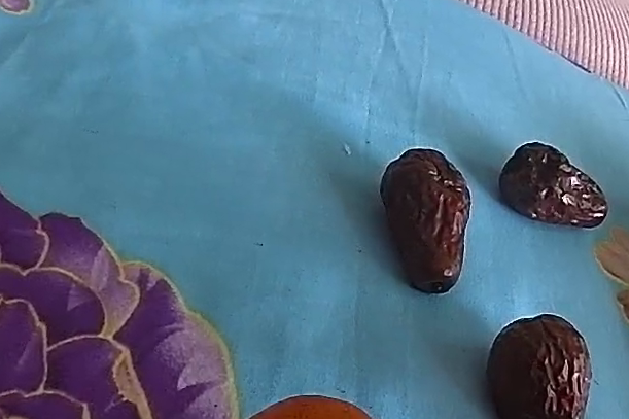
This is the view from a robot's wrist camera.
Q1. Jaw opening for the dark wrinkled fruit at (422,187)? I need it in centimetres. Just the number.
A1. 3.0

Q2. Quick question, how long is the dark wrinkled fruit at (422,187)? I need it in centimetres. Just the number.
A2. 5.3

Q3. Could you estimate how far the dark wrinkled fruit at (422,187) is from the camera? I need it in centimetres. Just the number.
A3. 22.1

